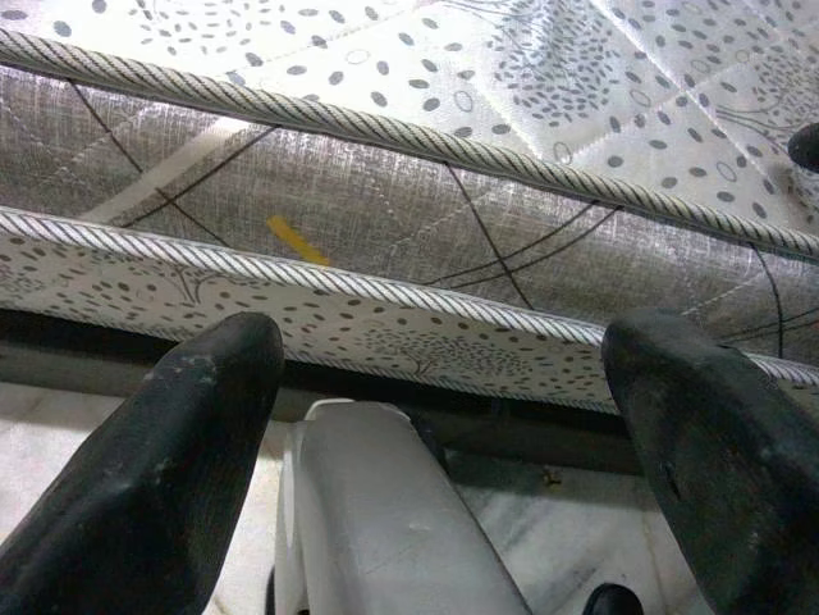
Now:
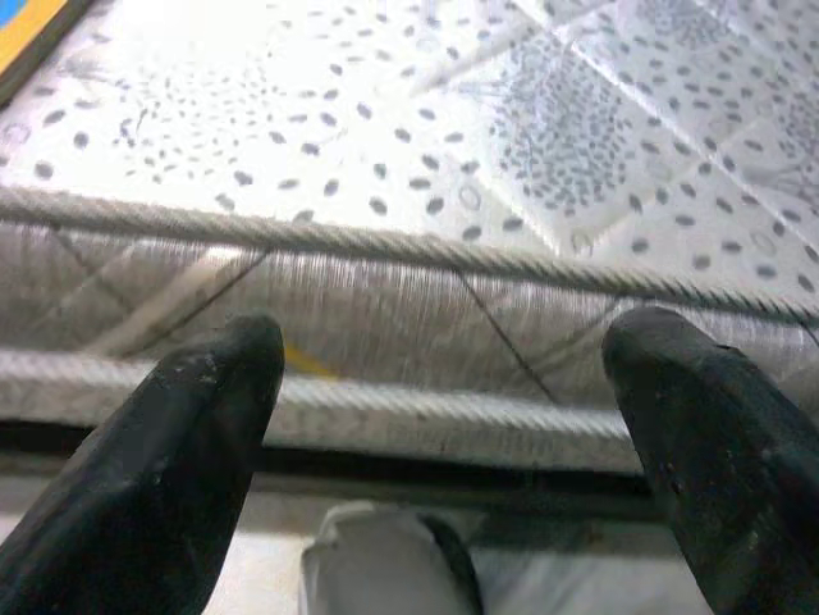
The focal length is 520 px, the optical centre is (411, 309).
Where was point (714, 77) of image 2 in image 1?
[700, 22]
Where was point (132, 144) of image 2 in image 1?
[149, 15]
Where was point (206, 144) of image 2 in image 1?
[220, 23]
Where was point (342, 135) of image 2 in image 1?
[349, 32]
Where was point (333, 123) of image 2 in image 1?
[341, 20]
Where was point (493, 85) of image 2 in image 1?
[494, 4]
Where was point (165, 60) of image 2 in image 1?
out of view
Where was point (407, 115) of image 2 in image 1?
[411, 22]
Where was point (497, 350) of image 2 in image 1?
[477, 243]
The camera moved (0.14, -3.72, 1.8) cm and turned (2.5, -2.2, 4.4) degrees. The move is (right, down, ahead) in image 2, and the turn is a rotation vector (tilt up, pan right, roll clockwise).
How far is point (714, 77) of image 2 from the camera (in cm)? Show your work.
Match in image 1: (700, 22)
Lens distortion: small
Without the rotation = (700, 22) rotated by (-2.5, 2.2, -4.4) degrees = (697, 23)
Shift in y = 23 - 77 = -54 px
Pixels from centre = 23 - 309 = -286 px
Depth = (focal length × move down - pixels from centre × move ahead) / shift = (520 × (-3.72) - (-286) × 1.8) / (-54) = (-1934.4 - (-514.8)) / (-54) = -1419.6 / (-54) = 26.3 cm
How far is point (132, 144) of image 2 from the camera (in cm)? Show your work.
Match in image 1: (149, 15)
Lens distortion: small
Without the rotation = (149, 15) rotated by (-2.5, 2.2, -4.4) degrees = (159, 69)
Shift in y = 69 - 144 = -75 px
Pixels from centre = 69 - 309 = -240 px
Depth = (focal length × move down - pixels from centre × move ahead) / shift = (520 × (-3.72) - (-240) × 1.8) / (-75) = (-1934.4 - (-432)) / (-75) = -1502.4 / (-75) = 20.0 cm
